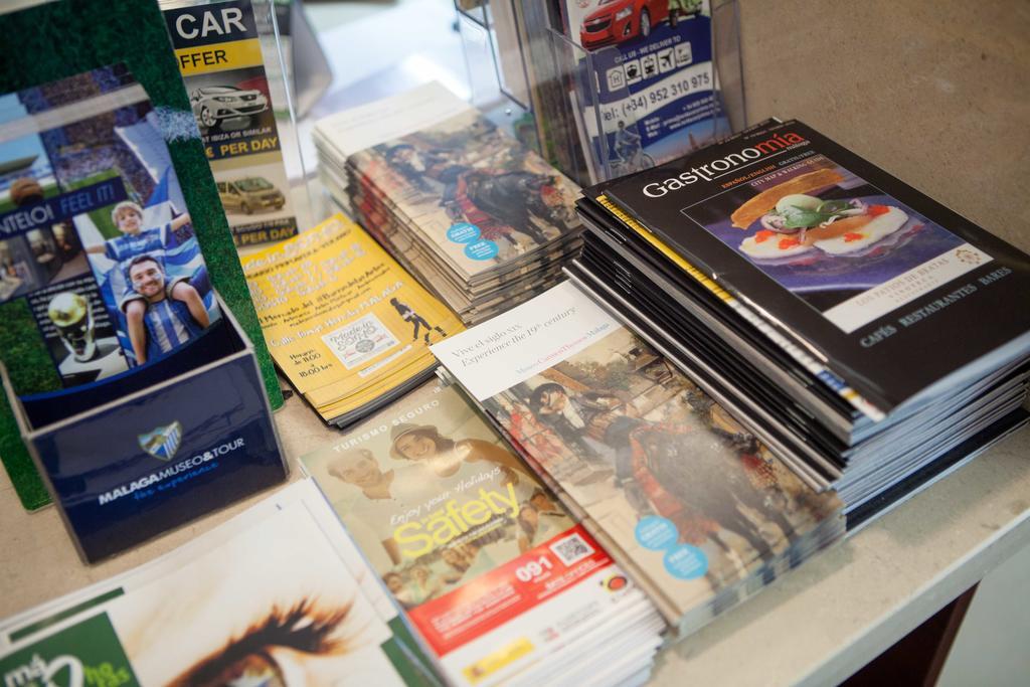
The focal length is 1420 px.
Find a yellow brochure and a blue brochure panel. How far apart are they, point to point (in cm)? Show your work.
Yellow brochure: pixel (342, 311), depth ≈ 84.0 cm
Blue brochure panel: pixel (162, 458), depth ≈ 71.0 cm
Gap across the image ≈ 10.6 cm
Depth gap = 84.0 - 71.0 = 13.0 cm
Total distance = √(gap across the image² + depth gap²) = √(10.6² + 13.0²) = 16.8 cm
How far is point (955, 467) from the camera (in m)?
0.748
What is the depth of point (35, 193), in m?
0.663
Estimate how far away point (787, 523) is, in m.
0.692
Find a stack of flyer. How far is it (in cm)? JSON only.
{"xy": [640, 456], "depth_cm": 72.4}
